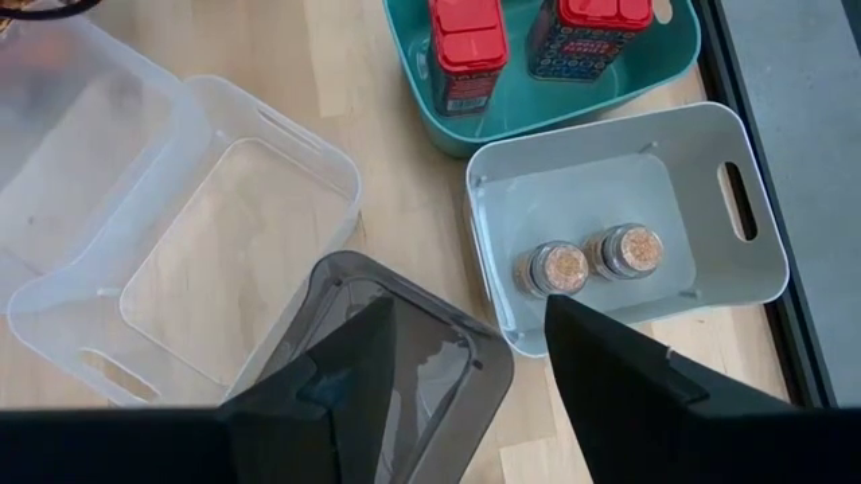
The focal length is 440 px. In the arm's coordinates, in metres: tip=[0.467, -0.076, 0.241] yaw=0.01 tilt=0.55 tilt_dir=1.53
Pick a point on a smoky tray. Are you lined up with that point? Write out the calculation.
Smoky tray: pixel (444, 351)
Going straight down, the gripper lands at: (432, 323)
Offset right in the image ≈ 0.010 m
Offset up in the image ≈ -0.021 m
Image right, in the arm's axes = (cos(yaw), sin(yaw)) = (cos(0.01), sin(0.01)) = (1.000, 0.010)
Image up, in the arm's axes = (-sin(yaw), cos(yaw)) = (-0.010, 1.000)
Move = offset right × image right + offset up × image up = 0.010 × (1.000, 0.010) + (-0.021) × (-0.010, 1.000) = (0.010, -0.021) m
New position = tip + move = (0.467, -0.076) + (0.010, -0.021) = (0.477, -0.097) m
Length of the move = √(0.010² + (-0.021)²) = 0.023 m
Lined up (within 0.02 m)? 0.023 ≥ 0.02, so no
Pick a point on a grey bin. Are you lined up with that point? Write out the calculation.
Grey bin: pixel (712, 148)
Going straight down, the gripper lands at: (432, 323)
Offset right in the image ≈ 0.203 m
Offset up in the image ≈ 0.126 m
Image right, in the arm's axes = (cos(yaw), sin(yaw)) = (cos(0.01), sin(0.01)) = (1.000, 0.010)
Image up, in the arm's axes = (-sin(yaw), cos(yaw)) = (-0.010, 1.000)
Move = offset right × image right + offset up × image up = 0.203 × (1.000, 0.010) + 0.126 × (-0.010, 1.000) = (0.202, 0.128) m
New position = tip + move = (0.467, -0.076) + (0.202, 0.128) = (0.669, 0.052) m
Length of the move = √(0.202² + 0.128²) = 0.239 m
Lined up (within 0.02 m)? 0.239 ≥ 0.02, so no
